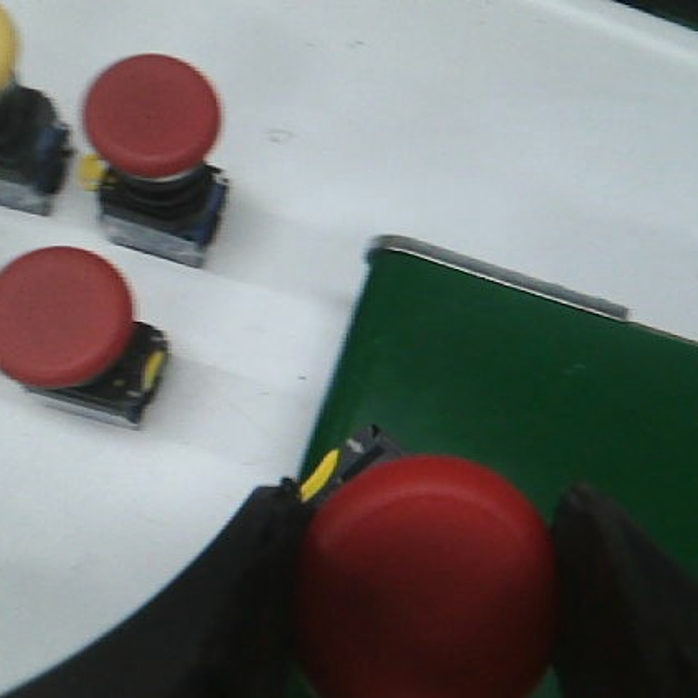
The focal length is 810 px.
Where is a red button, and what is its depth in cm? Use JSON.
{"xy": [55, 314], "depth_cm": 21.0}
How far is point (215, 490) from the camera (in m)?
0.278
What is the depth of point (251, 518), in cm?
10.8
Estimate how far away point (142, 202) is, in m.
0.257
